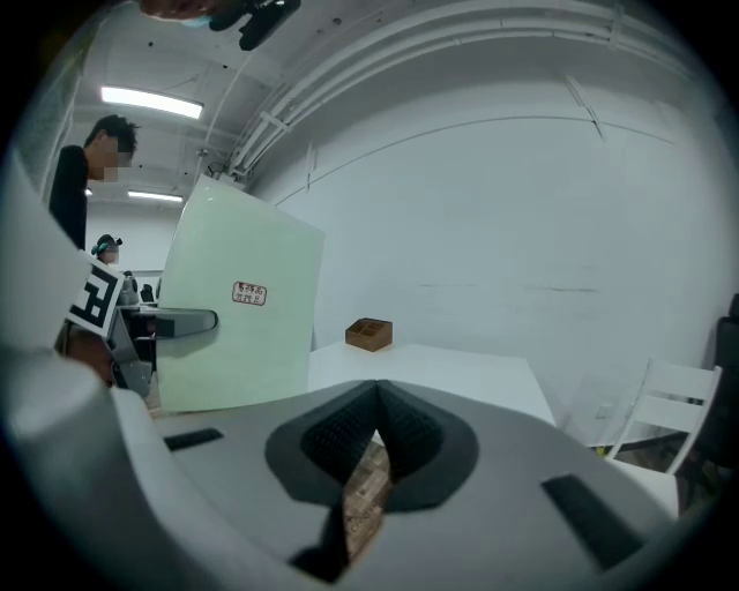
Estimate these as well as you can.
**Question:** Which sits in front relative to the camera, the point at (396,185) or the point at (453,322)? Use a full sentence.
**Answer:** In the comparison between the point at (396,185) and the point at (453,322), the closer to the camera is the point at (453,322).

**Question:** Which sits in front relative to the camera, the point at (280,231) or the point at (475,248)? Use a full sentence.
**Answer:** In the comparison between the point at (280,231) and the point at (475,248), the closer to the camera is the point at (280,231).

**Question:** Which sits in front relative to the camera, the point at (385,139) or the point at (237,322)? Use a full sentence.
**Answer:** In the comparison between the point at (385,139) and the point at (237,322), the closer to the camera is the point at (237,322).

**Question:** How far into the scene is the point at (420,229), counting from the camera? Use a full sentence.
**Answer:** Seen from the camera, the point at (420,229) lies at a depth of 1.037 m.

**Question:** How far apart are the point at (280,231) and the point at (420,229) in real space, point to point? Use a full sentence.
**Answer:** Measured point to point, the point at (280,231) and the point at (420,229) are 0.940 m apart.

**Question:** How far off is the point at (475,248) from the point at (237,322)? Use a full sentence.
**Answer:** distance from the point at (237,322) to the point at (475,248) is roughly 1.048 m

